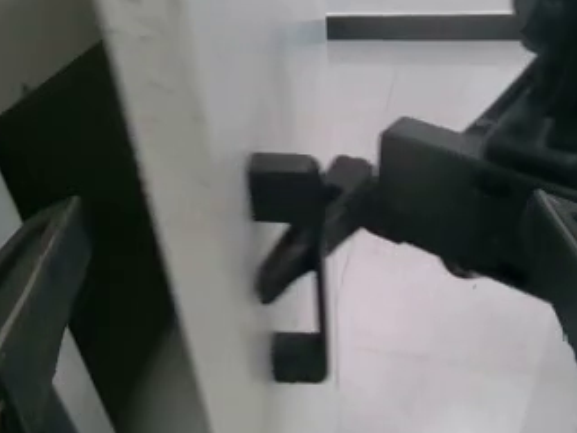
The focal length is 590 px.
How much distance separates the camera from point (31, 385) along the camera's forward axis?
8.8cm

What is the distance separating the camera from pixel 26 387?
8.6 cm

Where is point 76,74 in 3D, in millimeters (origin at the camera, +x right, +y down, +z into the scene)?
(-65, -43, 176)

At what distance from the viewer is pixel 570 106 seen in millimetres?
206

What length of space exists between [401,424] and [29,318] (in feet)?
2.540

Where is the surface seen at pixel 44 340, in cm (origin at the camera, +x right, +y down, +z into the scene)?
(-4.1, 2.1, 9.5)

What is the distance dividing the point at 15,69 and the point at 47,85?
1.8cm

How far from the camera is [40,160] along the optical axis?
0.162 m

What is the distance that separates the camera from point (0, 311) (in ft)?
0.284

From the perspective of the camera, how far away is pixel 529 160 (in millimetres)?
204

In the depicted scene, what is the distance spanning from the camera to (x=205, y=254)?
13.3 cm

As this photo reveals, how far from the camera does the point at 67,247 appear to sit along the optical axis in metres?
0.108

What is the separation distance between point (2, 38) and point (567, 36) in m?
0.172

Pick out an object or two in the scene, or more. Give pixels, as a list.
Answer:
- handle (292, 272)
